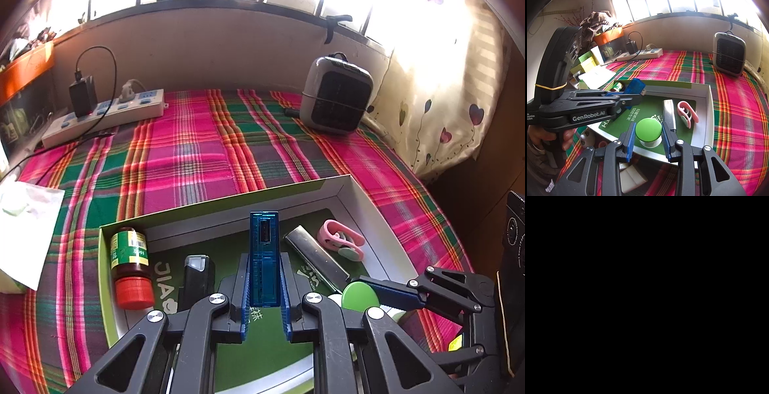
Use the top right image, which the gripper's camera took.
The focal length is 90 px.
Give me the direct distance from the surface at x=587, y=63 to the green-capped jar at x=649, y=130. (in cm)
61.6 cm

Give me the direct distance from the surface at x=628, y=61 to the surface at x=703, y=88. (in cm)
36.6 cm

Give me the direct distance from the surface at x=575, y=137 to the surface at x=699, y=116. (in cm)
30.2 cm

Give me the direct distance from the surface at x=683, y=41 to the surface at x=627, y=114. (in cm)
47.1 cm

